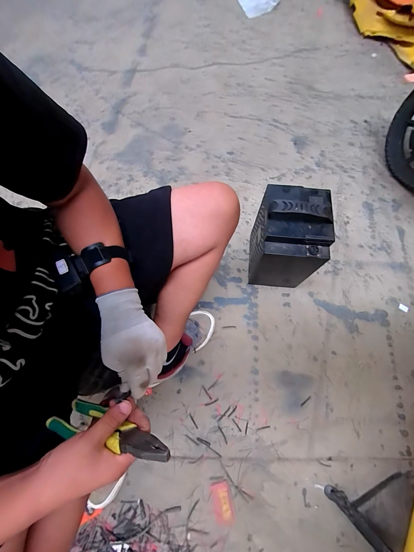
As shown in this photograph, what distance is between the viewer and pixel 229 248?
2.713ft

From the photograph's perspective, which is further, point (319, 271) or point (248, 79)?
point (248, 79)

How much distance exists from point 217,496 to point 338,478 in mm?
315

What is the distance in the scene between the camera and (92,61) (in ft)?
3.67

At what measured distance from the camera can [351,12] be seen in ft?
3.87

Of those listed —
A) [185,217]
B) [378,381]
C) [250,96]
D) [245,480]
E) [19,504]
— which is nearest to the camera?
[19,504]

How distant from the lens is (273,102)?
1.04 metres

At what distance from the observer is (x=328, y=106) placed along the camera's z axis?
1.05 m

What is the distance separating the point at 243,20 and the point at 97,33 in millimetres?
717

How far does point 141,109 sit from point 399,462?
1453 millimetres

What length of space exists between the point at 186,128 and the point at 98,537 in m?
1.30

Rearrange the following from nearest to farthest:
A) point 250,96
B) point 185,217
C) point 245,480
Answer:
point 185,217
point 245,480
point 250,96

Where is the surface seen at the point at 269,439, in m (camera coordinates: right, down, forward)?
(0.169, 0.442, 0.642)

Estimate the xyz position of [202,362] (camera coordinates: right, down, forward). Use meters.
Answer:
(-0.014, 0.258, 0.706)

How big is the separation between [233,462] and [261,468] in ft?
0.24

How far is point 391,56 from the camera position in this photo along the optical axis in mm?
1169

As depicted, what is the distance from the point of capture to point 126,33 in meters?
1.15

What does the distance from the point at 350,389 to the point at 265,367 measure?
0.25 metres

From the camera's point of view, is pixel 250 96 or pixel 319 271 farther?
pixel 250 96

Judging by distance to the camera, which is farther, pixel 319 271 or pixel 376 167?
pixel 376 167

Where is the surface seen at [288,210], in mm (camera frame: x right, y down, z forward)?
(178, -143, 523)

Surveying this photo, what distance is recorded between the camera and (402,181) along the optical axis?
92.6cm

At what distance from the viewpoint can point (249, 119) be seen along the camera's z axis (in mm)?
1006
